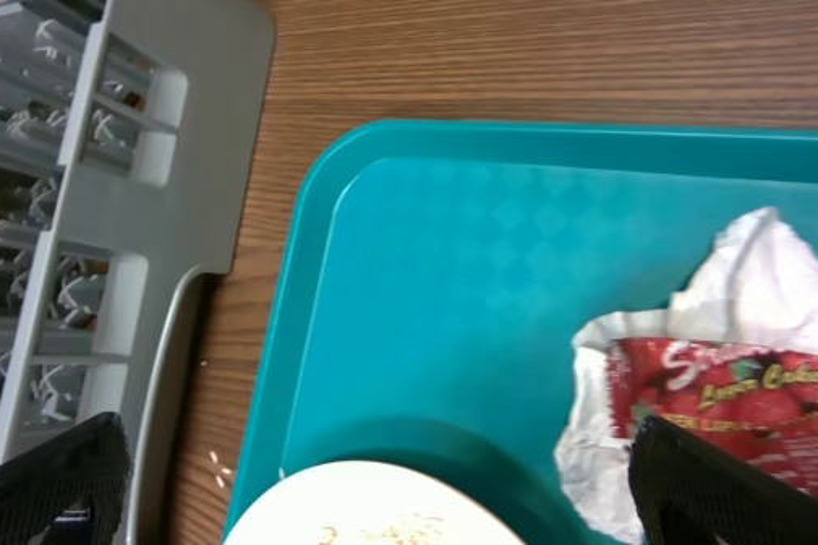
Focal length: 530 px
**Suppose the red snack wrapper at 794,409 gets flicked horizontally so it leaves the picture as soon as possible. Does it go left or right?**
right

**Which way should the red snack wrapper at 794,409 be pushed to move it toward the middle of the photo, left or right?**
left

